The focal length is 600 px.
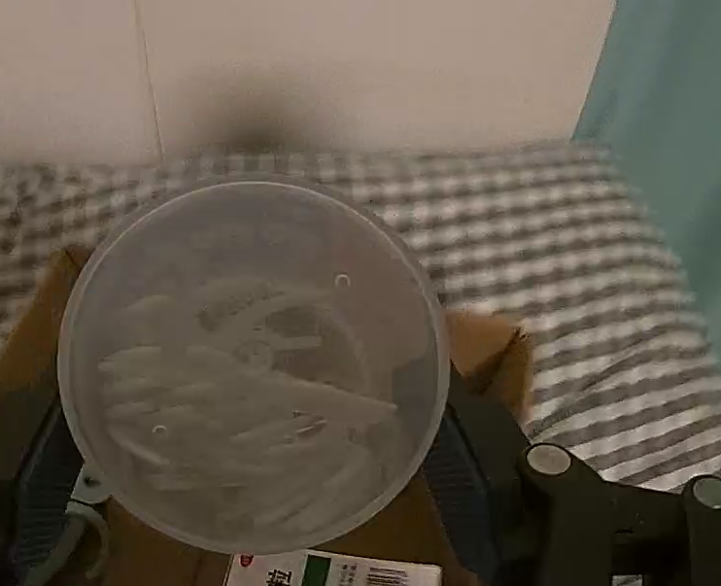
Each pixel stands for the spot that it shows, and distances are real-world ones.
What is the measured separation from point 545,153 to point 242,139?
0.764 feet

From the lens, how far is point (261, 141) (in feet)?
1.410

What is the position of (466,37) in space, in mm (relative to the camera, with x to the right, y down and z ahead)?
(77, -168, 377)

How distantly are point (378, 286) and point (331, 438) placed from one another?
0.089 ft

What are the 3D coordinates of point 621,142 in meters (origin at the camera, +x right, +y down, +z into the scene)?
(0.241, -0.124, 0.498)

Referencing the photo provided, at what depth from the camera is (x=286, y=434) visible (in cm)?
9.2

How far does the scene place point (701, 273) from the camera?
76.3 centimetres

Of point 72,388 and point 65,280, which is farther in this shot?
point 65,280

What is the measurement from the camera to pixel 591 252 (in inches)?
15.47

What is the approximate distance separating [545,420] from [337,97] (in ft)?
0.837

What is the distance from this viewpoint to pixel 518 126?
446mm

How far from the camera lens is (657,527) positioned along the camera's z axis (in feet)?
0.251

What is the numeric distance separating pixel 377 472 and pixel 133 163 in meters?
0.401

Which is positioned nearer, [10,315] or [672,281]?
[10,315]

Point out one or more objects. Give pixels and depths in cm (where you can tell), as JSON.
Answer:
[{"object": "box", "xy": [488, 359], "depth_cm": 26.2}, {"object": "clear round tub", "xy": [255, 359]}]

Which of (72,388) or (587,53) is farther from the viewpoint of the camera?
(587,53)

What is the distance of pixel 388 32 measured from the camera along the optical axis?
369 millimetres

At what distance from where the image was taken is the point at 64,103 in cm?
37.9
